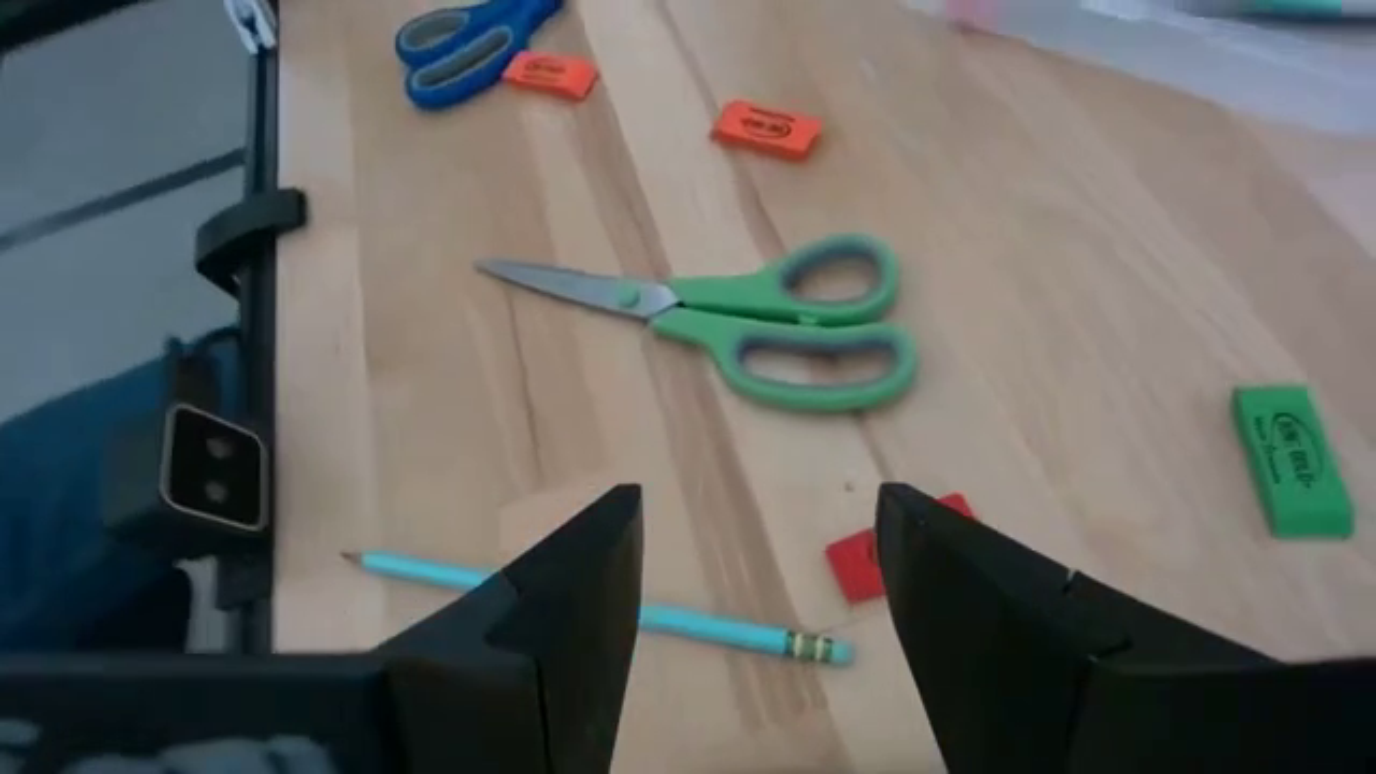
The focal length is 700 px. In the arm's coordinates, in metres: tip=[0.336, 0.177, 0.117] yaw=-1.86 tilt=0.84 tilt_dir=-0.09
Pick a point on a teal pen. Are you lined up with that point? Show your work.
Teal pen: pixel (777, 641)
Where the gripper would land, going straight down: (810, 624)
Error right in the picture ≈ -0.011 m
Error up in the picture ≈ -0.006 m
Picture right, in the arm's axes = (cos(yaw), sin(yaw)) = (cos(-1.86), sin(-1.86)) = (-0.285, -0.958)
Picture up, in the arm's axes = (-sin(yaw), cos(yaw)) = (0.958, -0.285)
Move = error right × picture right + error up × picture up = -0.011 × (-0.285, -0.958) + (-0.006) × (0.958, -0.285) = (-0.003, 0.012) m
New position = tip + move = (0.336, 0.177) + (-0.003, 0.012) = (0.333, 0.189) m
Length of the move = √((-0.003)² + 0.012²) = 0.012 m
Lined up (within 0.02 m)? 0.012 < 0.02, so yes
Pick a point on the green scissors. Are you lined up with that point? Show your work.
Green scissors: pixel (738, 314)
Where the gripper would land, going straight down: (810, 624)
Error right in the picture ≈ -0.020 m
Error up in the picture ≈ 0.115 m
Picture right, in the arm's axes = (cos(yaw), sin(yaw)) = (cos(-1.86), sin(-1.86)) = (-0.285, -0.958)
Picture up, in the arm's axes = (-sin(yaw), cos(yaw)) = (0.958, -0.285)
Move = error right × picture right + error up × picture up = -0.020 × (-0.285, -0.958) + 0.115 × (0.958, -0.285) = (0.116, -0.014) m
New position = tip + move = (0.336, 0.177) + (0.116, -0.014) = (0.452, 0.163) m
Length of the move = √(0.116² + (-0.014)²) = 0.117 m
Lined up (within 0.02 m)? 0.117 ≥ 0.02, so no
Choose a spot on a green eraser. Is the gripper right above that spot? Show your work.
Green eraser: pixel (1301, 491)
Where the gripper would land, going straight down: (810, 624)
Error right in the picture ≈ 0.149 m
Error up in the picture ≈ 0.034 m
Picture right, in the arm's axes = (cos(yaw), sin(yaw)) = (cos(-1.86), sin(-1.86)) = (-0.285, -0.958)
Picture up, in the arm's axes = (-sin(yaw), cos(yaw)) = (0.958, -0.285)
Move = error right × picture right + error up × picture up = 0.149 × (-0.285, -0.958) + 0.034 × (0.958, -0.285) = (-0.010, -0.152) m
New position = tip + move = (0.336, 0.177) + (-0.010, -0.152) = (0.326, 0.025) m
Length of the move = √((-0.010)² + (-0.152)²) = 0.152 m
Lined up (within 0.02 m)? 0.152 ≥ 0.02, so no
